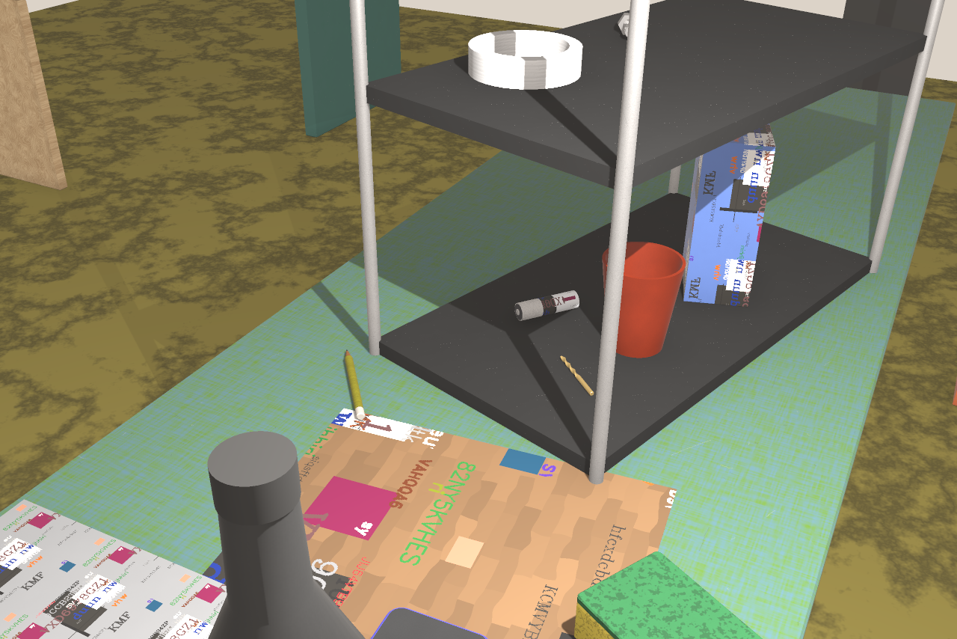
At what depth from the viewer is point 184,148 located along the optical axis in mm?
3649

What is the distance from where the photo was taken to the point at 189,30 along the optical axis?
202.26 inches

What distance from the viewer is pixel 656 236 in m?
1.14

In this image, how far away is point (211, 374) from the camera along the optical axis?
909 millimetres

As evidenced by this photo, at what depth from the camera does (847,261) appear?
3.570ft

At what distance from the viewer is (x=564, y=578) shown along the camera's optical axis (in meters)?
0.69

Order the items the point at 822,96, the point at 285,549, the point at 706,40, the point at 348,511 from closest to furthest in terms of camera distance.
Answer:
1. the point at 285,549
2. the point at 348,511
3. the point at 822,96
4. the point at 706,40

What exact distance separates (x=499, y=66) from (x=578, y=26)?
0.22 m

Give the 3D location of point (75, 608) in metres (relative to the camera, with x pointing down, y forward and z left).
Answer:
(0.192, 0.644, 0.268)

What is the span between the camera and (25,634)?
0.62 metres

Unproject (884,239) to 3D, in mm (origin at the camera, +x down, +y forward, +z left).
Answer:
(-89, 1076, -451)

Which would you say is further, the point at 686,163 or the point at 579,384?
the point at 686,163

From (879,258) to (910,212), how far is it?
199 mm

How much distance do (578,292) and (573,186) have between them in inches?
12.62

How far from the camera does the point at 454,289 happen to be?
3.458 ft

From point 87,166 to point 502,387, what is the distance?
304.5 centimetres

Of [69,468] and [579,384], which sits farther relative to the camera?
[579,384]
